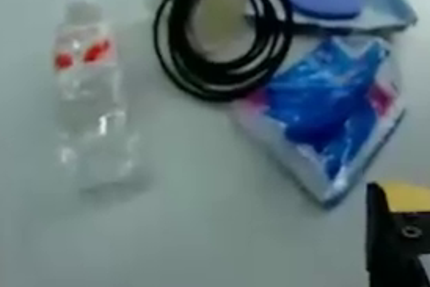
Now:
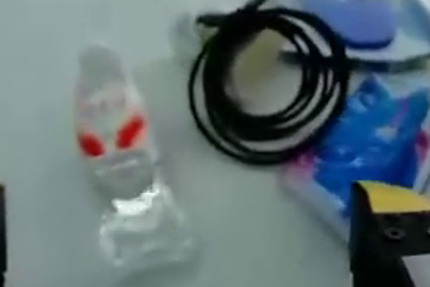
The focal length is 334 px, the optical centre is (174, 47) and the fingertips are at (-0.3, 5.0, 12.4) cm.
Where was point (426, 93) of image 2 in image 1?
[378, 48]
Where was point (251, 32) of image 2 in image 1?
out of view
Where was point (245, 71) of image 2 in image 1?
[206, 23]
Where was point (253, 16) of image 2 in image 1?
out of view
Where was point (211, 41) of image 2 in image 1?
out of view
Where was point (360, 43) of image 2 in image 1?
[324, 14]
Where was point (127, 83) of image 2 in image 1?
[101, 23]
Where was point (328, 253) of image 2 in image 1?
[279, 188]
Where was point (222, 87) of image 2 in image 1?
[184, 33]
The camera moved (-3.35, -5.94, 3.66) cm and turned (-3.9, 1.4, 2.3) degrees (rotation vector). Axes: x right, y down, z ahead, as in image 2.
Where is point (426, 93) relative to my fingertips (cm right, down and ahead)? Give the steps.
In image 1: (378, 48)
Lens distortion: too large to triangulate
Depth by eye ≈ 20.6 cm
Right of the camera ≈ 19.8 cm
Down from the camera ≈ 3.6 cm
From the fingertips = (right, down, depth) − fingertips = (19.8, 3.6, 20.6) − (-0.3, 5.0, 12.4) = (20.1, -1.4, 8.2) cm
Between the fingers? no
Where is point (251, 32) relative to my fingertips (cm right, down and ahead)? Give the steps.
In image 1: out of view, so can't triangulate
Depth by eye ≈ 22.2 cm
Right of the camera = (x − centre x) × depth ÷ focal length = (251 − 174) × 22.2 ÷ 334 = 5.1 cm
Down from the camera = (y − centre y) × depth ÷ focal length = (32 − 47) × 22.2 ÷ 334 = -1.0 cm
From the fingertips = (right, down, depth) − fingertips = (5.1, -1.0, 22.2) − (-0.3, 5.0, 12.4) = (5.4, -6.0, 9.8) cm
Between the fingers? no
